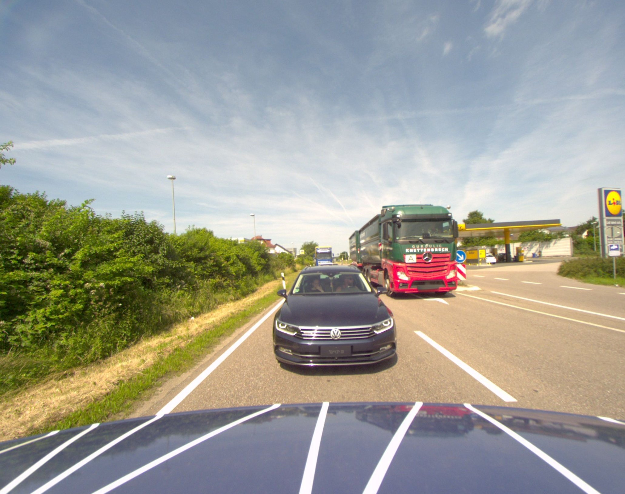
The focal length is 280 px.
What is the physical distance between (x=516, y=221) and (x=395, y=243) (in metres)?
38.0

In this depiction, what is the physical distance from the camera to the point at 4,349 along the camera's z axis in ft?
17.3

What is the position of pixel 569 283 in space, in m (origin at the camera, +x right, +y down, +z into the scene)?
(14.54, 2.05, 14.70)

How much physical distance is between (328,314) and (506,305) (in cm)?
794

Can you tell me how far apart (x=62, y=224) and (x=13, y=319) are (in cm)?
259

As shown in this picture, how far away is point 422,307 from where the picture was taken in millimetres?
9082

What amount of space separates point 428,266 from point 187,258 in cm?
1136

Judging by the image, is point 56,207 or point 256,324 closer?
point 256,324

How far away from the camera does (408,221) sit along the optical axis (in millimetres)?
11231

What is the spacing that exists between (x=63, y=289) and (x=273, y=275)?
21344mm

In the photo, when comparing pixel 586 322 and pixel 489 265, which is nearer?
pixel 586 322

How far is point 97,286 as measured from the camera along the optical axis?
700cm

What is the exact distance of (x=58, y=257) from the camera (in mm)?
7187

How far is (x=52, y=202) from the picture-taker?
8.90 m

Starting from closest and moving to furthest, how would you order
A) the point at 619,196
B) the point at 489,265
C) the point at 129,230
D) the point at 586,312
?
the point at 586,312
the point at 129,230
the point at 619,196
the point at 489,265

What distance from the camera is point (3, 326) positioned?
569cm

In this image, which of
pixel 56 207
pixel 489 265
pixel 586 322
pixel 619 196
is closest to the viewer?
pixel 586 322

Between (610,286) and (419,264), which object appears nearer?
(419,264)

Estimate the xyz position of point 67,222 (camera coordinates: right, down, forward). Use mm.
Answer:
(-6213, -592, 7433)

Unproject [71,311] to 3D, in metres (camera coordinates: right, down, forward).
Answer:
(-5.38, 1.46, 6.39)

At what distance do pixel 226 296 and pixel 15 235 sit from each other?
922 centimetres

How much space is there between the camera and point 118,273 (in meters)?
6.99

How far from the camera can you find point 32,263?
247 inches
